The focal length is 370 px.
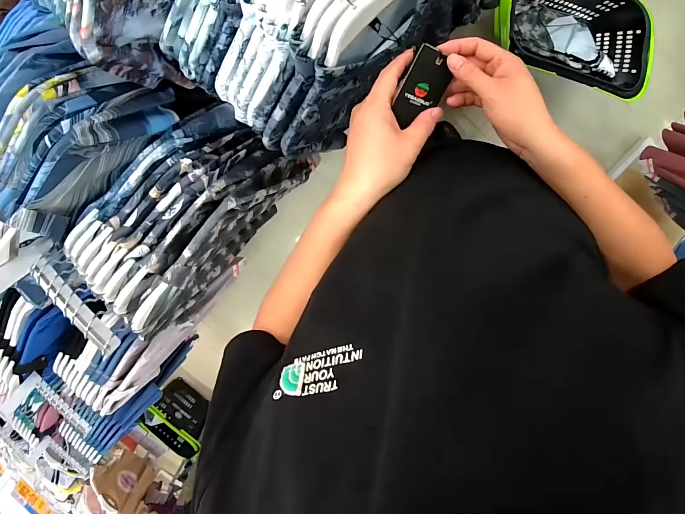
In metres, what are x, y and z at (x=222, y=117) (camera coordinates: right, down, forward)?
(-0.239, -0.274, 0.655)

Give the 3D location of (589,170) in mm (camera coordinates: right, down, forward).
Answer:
(249, -91, 301)

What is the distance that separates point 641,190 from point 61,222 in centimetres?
181.1

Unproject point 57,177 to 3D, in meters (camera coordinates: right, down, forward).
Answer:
(-0.427, -0.120, 0.412)

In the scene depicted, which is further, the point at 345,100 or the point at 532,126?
the point at 345,100

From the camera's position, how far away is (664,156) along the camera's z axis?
807 millimetres

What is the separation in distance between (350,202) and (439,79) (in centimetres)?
16.4

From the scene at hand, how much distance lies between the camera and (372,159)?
346 mm

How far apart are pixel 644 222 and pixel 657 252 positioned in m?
0.038

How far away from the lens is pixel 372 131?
340 mm

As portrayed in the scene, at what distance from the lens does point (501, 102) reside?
30.7cm

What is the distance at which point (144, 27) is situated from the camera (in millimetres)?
363

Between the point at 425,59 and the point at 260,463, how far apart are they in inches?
15.00

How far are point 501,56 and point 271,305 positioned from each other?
37.0 centimetres

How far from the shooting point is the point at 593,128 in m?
1.180

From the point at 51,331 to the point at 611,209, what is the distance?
1.097 m

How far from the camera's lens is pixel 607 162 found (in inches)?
49.75

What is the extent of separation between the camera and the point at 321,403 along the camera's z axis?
221 millimetres

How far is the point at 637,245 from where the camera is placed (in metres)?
0.293
